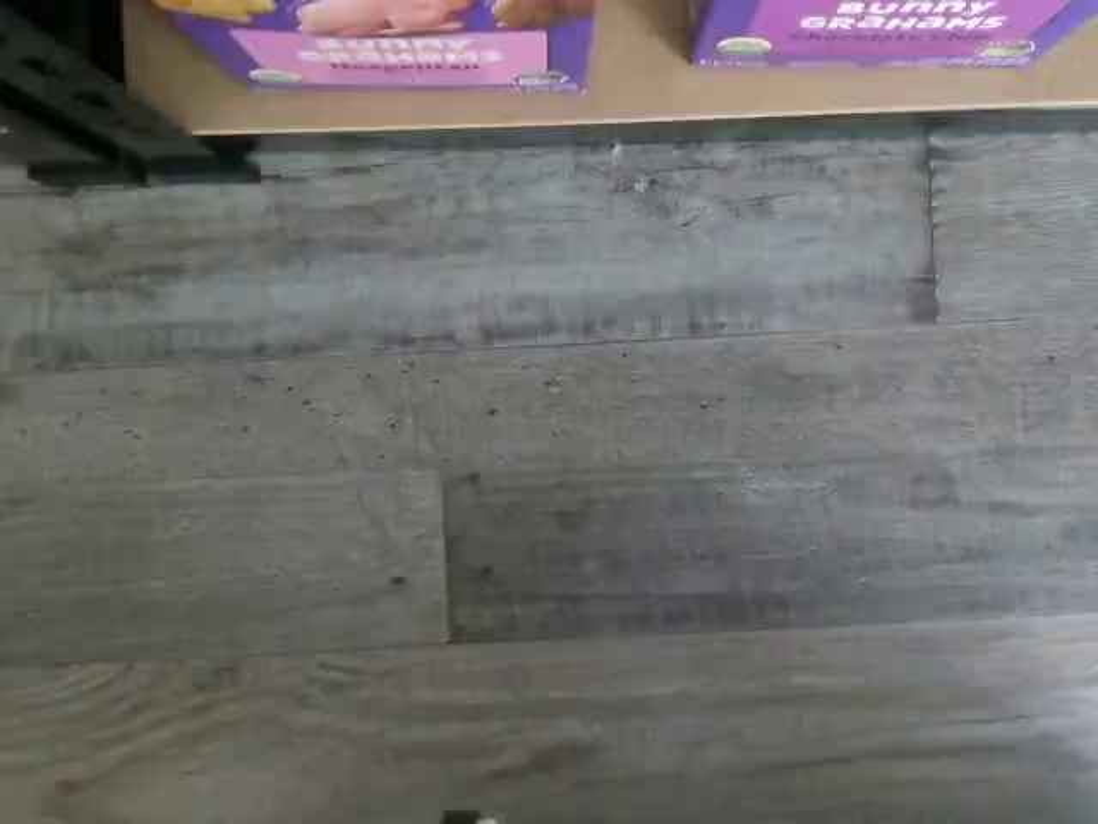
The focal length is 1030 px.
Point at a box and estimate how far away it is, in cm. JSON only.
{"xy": [277, 43], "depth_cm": 35.8}
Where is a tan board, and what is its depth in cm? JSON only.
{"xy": [645, 81], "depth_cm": 42.9}
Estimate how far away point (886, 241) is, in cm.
49.7
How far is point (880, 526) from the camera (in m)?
0.498
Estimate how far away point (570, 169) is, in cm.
50.0
